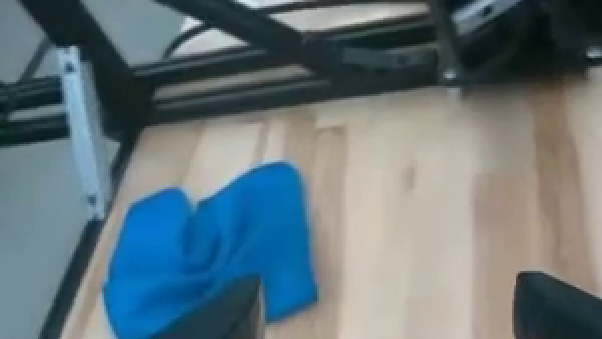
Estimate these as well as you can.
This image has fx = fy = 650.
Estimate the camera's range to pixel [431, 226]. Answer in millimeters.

455 millimeters.

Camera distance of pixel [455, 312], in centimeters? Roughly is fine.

41 centimeters.

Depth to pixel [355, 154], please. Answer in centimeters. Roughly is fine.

52 centimeters.

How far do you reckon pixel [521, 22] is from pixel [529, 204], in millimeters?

168 millimeters.

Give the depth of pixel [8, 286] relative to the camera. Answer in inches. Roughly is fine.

23 inches.

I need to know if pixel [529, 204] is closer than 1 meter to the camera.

Yes.

